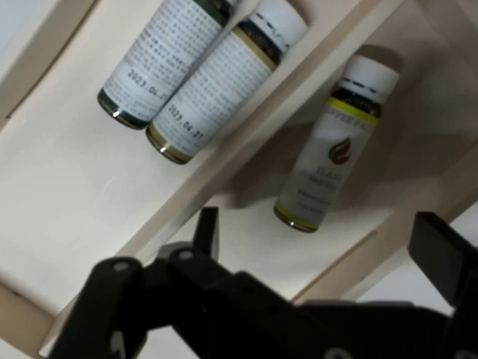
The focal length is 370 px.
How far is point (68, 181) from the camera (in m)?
0.177
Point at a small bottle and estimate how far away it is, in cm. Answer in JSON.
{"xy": [241, 63], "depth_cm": 14.2}
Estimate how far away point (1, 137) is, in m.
0.169
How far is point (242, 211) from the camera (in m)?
0.184
